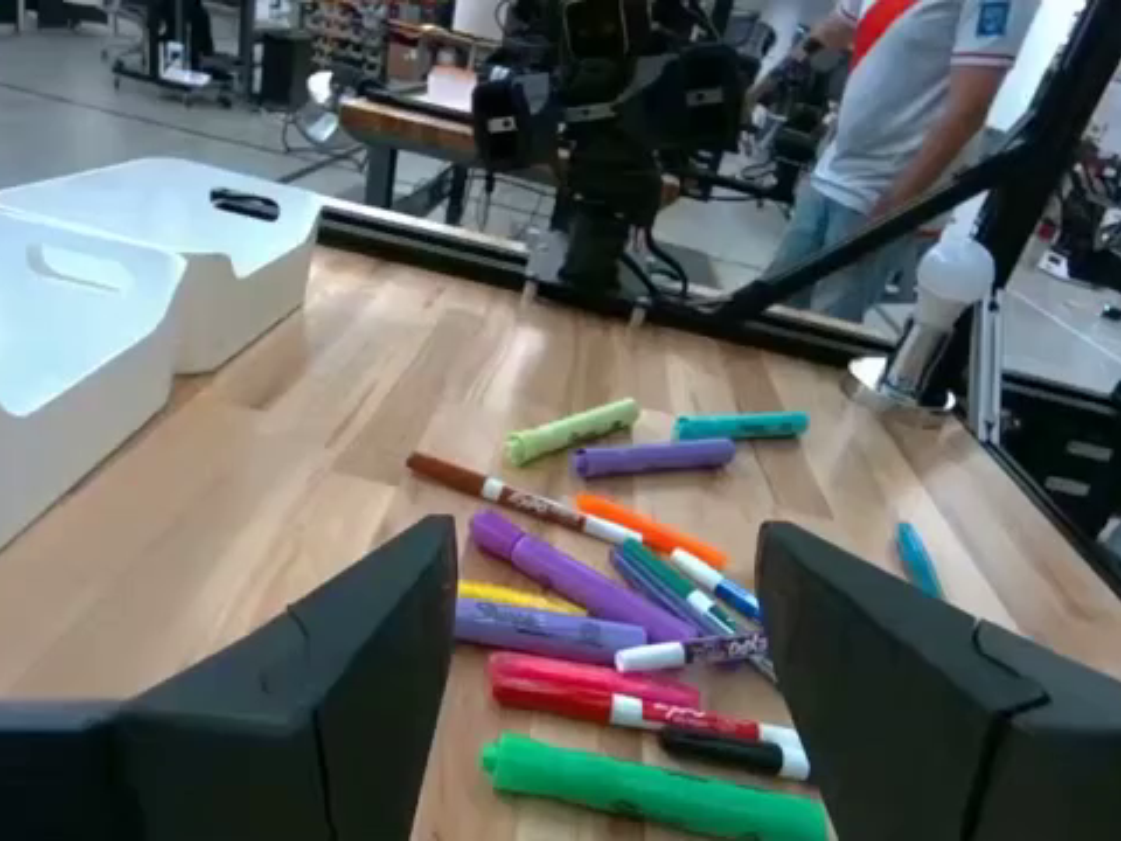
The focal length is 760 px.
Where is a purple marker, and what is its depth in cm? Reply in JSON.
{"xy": [505, 540], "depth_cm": 36.8}
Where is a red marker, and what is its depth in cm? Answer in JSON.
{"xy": [608, 709], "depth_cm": 28.9}
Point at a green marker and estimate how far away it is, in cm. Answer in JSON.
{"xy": [713, 807], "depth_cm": 25.4}
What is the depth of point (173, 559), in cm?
32.5
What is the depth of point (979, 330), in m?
0.667
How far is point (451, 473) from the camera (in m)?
0.421
